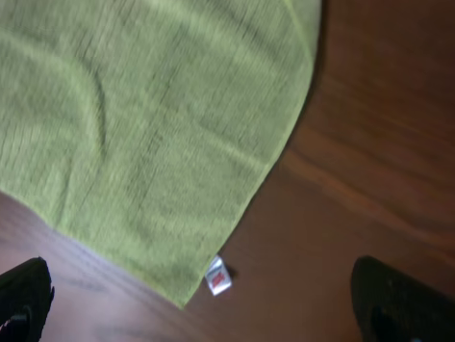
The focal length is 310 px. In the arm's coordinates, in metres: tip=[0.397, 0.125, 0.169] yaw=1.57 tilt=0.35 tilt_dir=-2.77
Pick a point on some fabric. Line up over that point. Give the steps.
Fabric: pixel (123, 105)
Going straight down, the gripper lands at: (224, 185)
Error right in the image ≈ -0.089 m
Error up in the image ≈ 0.069 m
Image right, in the arm's axes = (cos(yaw), sin(yaw)) = (cos(1.57), sin(1.57)) = (0.001, 1.000)
Image up, in the arm's axes = (-sin(yaw), cos(yaw)) = (-1.000, 0.001)
Move = error right × image right + error up × image up = -0.089 × (0.001, 1.000) + 0.069 × (-1.000, 0.001) = (-0.069, -0.089) m
Target = tip + move = (0.397, 0.125) + (-0.069, -0.089) = (0.328, 0.036) m
Distance to move = √((-0.069)² + (-0.089)²) = 0.113 m
Lined up already (within 0.02 m)? 0.113 ≥ 0.02, so no
